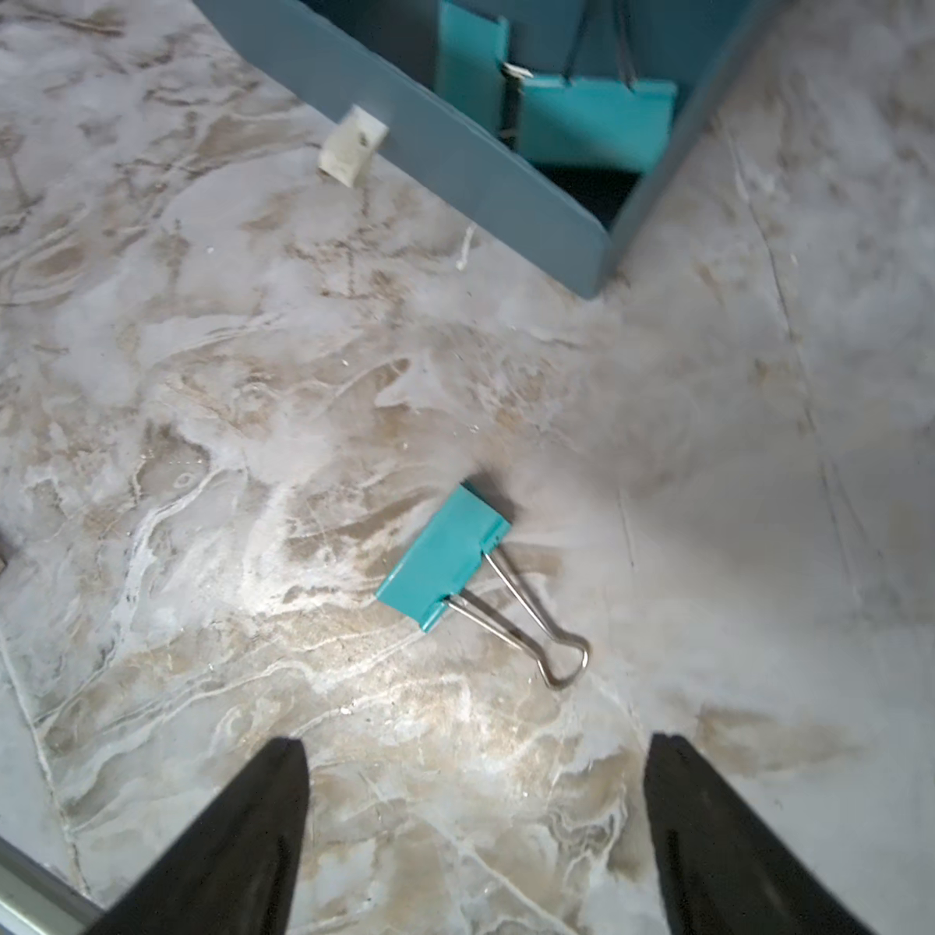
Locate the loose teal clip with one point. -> (442, 558)
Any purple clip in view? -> No
